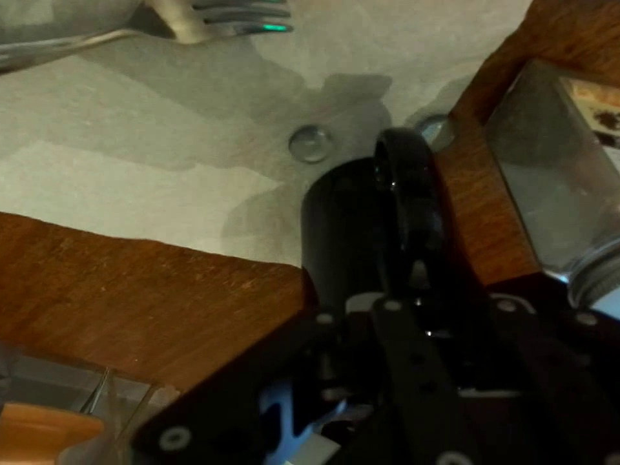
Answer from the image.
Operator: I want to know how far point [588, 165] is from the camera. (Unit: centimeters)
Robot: It's about 15.0 centimeters away.
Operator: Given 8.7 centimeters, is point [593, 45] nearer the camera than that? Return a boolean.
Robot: false
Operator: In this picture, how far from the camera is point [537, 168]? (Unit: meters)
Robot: I'd say 0.173 meters.
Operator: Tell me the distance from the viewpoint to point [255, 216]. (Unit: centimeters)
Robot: 25.8 centimeters.
